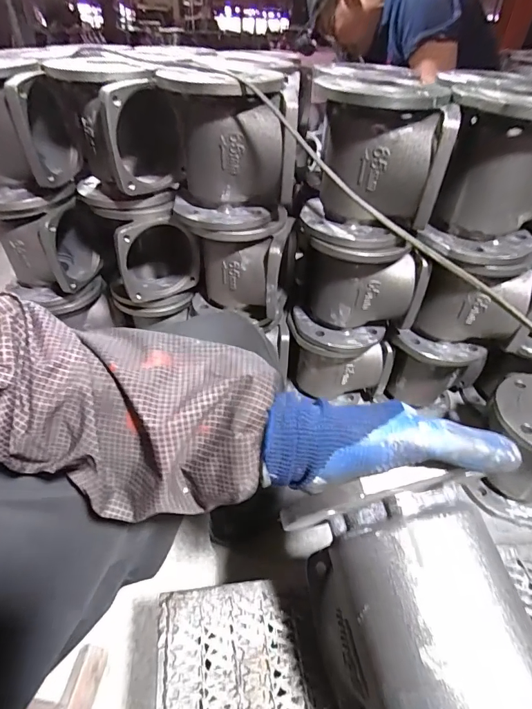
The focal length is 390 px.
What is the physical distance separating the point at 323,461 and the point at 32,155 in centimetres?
66.4

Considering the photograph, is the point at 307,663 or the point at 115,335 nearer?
the point at 115,335

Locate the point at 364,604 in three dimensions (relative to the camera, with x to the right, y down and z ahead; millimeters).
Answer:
(67, 169, 267)

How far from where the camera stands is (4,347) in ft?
0.72

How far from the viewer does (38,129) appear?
702 millimetres

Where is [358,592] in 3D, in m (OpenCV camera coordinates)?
(0.063, 0.164, 0.272)

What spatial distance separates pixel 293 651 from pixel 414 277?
1.772ft

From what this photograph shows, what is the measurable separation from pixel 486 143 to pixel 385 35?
921 mm

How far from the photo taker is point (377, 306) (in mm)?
687

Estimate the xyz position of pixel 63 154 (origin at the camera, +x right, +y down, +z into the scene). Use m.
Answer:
(-0.368, -0.363, 0.717)

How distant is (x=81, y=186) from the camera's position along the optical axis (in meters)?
0.71

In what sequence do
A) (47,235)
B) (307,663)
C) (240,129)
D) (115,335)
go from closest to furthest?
1. (115,335)
2. (307,663)
3. (240,129)
4. (47,235)

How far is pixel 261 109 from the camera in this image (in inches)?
21.22

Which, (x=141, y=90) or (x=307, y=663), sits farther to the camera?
(x=141, y=90)

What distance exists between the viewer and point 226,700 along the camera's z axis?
35.5 cm

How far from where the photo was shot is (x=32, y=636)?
0.28 metres

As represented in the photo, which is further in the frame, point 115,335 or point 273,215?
point 273,215

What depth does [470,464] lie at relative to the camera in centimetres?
23.8

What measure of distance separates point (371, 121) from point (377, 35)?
92.1 centimetres

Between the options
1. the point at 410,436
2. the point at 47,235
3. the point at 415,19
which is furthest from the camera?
the point at 415,19

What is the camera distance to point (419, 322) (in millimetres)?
691

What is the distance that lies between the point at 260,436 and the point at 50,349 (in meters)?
0.14

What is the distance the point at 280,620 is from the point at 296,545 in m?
0.26
